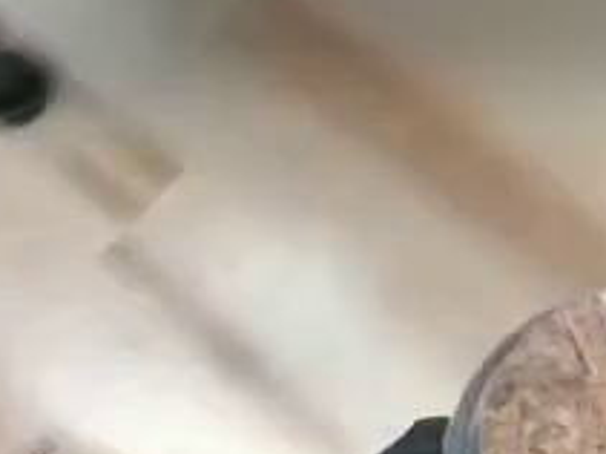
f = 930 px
Query: I want to know how far the spot at column 90, row 317 is from the camera.
Result: ~13.5 in
Query: Distance of the spot at column 162, row 377 relative to the spot at column 4, row 374?
Result: ~2.2 in
Query: please estimate depth for the spot at column 202, row 205
Result: ~13.7 in
Query: please estimate depth for the spot at column 162, row 377
Result: ~12.9 in
